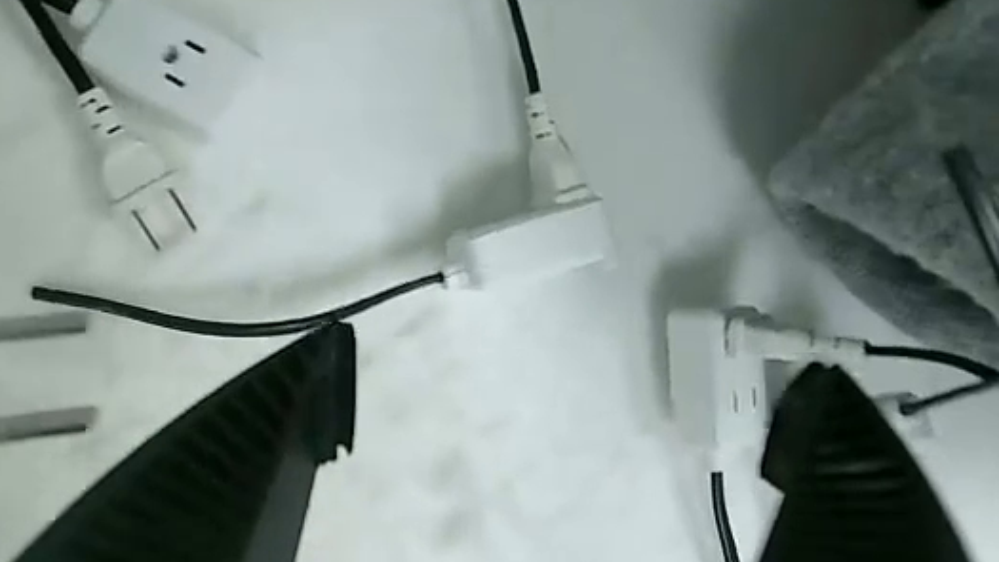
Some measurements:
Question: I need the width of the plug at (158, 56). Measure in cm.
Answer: Roughly 2.9 cm.

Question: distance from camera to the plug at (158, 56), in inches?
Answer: Roughly 10.1 in.

